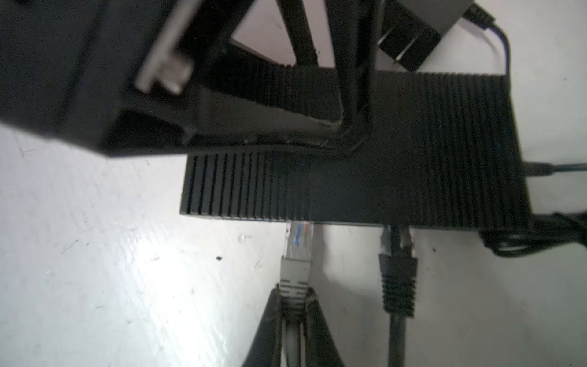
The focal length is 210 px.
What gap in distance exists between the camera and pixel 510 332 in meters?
0.10

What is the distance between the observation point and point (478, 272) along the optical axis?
103mm

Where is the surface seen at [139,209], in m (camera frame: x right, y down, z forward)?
(-0.078, 0.014, 0.104)

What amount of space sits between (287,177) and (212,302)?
0.221 ft

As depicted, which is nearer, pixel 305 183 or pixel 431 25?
pixel 305 183

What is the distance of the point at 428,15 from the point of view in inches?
4.12

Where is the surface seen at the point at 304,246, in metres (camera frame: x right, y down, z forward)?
(0.005, 0.026, 0.088)

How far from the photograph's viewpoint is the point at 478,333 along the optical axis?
9.7 centimetres

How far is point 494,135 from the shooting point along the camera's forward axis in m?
0.09

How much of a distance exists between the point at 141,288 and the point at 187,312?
2.5 cm

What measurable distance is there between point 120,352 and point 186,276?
4.0cm

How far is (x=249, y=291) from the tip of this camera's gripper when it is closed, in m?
0.02

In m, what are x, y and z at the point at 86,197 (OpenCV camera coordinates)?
(-0.105, 0.008, 0.105)

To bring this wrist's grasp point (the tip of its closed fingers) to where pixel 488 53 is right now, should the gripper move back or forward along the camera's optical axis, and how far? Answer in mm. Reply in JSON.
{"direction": "forward", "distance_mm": 34}

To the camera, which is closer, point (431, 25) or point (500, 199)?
point (500, 199)

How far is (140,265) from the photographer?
10.0cm

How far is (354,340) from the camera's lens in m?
0.10

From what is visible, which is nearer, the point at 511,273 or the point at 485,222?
the point at 485,222

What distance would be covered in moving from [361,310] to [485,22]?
0.17 m

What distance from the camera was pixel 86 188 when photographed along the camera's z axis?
10.6cm

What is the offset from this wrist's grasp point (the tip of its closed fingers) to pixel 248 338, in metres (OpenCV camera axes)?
(-0.019, 0.018, 0.001)

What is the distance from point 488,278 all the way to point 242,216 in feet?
0.40

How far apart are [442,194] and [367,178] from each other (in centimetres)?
3.1

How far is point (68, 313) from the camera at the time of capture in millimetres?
95

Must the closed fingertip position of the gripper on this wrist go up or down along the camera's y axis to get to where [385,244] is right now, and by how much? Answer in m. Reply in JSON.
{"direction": "up", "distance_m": 0.024}
